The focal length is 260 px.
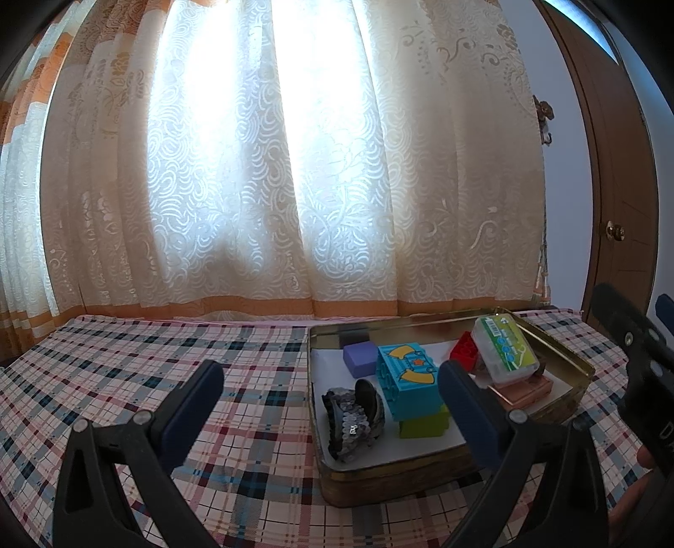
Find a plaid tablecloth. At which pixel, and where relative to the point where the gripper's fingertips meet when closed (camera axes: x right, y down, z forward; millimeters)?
[147, 366], offset (-254, 74, 151)

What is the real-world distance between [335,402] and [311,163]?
0.319 m

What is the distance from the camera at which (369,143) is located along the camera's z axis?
32.6cm

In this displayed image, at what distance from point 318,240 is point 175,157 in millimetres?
289

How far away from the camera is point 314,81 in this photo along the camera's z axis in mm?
297

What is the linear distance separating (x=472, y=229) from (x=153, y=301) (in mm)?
599

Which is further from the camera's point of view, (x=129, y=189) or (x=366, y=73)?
(x=129, y=189)

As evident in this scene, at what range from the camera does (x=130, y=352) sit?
30.9 cm

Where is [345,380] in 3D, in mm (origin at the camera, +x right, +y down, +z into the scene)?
(17, 99, 264)

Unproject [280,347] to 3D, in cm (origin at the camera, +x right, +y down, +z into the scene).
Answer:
(-6.8, 8.3, 34.9)

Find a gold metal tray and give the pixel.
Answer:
(583, 364)

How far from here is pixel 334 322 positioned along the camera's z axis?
424 millimetres

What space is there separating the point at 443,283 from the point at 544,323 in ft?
0.739

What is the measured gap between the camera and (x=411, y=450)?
0.557 ft

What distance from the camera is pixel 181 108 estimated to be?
0.311 m

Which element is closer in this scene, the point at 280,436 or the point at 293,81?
the point at 280,436

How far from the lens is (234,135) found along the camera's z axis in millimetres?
339

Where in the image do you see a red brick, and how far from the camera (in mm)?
[463, 349], 269 mm

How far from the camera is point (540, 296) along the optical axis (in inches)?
17.29

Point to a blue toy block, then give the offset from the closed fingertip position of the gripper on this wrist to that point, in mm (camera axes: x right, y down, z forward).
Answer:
[410, 381], offset (58, 31, 37)

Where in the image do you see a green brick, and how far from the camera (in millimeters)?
(423,423), 175 millimeters

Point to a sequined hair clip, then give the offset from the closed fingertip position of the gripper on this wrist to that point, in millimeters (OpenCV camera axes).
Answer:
[351, 411], offset (18, 61, 54)

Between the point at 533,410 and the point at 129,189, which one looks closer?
the point at 533,410
